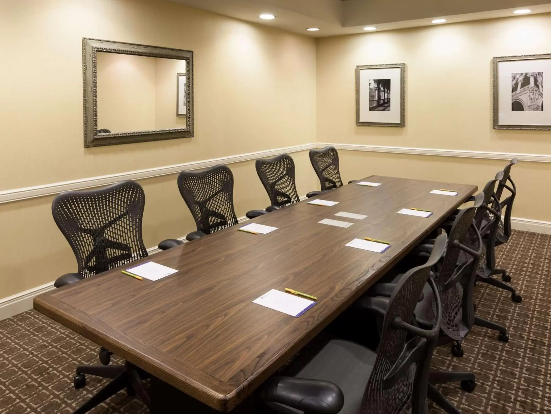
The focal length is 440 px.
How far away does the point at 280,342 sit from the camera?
1.37m

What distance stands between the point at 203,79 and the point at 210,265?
278cm

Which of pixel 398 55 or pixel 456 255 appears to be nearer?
pixel 456 255

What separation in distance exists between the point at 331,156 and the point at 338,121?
5.97ft

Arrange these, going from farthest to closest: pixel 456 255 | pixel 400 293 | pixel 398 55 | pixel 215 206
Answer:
1. pixel 398 55
2. pixel 215 206
3. pixel 456 255
4. pixel 400 293

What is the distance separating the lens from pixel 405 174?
5.58 metres

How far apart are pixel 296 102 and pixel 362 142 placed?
1036 mm

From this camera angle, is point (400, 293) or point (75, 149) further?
point (75, 149)

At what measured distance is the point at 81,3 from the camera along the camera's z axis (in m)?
3.22

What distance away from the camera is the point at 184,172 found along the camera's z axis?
2.87m

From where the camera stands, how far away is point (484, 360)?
251cm

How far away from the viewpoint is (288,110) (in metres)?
5.64

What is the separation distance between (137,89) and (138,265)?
7.03ft

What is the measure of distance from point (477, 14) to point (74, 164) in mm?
4120

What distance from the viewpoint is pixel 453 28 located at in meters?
4.97

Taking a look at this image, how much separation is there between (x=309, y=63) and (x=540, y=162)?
3090 mm

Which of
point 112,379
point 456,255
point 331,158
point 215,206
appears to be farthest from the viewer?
point 331,158

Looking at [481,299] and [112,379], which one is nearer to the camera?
[112,379]

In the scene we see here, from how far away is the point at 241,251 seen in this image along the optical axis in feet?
7.31

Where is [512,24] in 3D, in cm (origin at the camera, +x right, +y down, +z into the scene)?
(252, -193, 461)

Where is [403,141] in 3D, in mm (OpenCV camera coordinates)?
(1623, -829, 5530)

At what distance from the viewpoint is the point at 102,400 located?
2025 mm

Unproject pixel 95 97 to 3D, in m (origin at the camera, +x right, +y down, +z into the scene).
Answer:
(-1.37, -0.84, 3.37)
